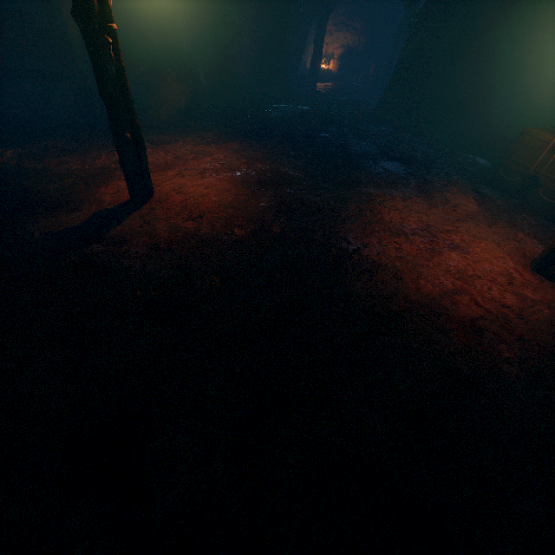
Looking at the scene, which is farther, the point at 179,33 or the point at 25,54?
the point at 179,33

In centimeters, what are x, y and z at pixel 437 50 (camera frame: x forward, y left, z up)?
(1052, -606, 859)

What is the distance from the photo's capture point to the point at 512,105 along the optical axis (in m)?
10.5

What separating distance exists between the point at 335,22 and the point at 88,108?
17.1 metres

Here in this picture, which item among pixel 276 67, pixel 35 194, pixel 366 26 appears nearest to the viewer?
pixel 35 194

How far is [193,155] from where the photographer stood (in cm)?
816

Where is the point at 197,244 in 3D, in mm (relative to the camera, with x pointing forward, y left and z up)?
(5395, 1559, 649)

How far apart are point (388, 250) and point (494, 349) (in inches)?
97.4

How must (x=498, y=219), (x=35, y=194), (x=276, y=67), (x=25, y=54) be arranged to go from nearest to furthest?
(x=35, y=194), (x=498, y=219), (x=25, y=54), (x=276, y=67)

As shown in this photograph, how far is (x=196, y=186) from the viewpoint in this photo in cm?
689

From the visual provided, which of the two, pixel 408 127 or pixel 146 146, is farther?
pixel 408 127

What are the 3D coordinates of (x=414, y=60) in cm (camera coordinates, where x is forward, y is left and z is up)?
(1069, -526, 837)

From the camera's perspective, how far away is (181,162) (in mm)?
7777

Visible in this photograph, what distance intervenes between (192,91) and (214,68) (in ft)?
7.28

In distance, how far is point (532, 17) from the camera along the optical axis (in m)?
8.89

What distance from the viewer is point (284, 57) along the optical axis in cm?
1266

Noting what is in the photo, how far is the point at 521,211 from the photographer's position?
7.86 m

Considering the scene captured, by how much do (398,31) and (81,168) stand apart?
17.1 m

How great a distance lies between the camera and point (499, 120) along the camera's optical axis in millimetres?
10609

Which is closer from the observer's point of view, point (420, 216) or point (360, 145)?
point (420, 216)

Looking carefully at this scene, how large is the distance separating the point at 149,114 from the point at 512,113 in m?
13.2

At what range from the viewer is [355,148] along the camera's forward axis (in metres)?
9.90

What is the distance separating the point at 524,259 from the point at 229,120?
1027 cm
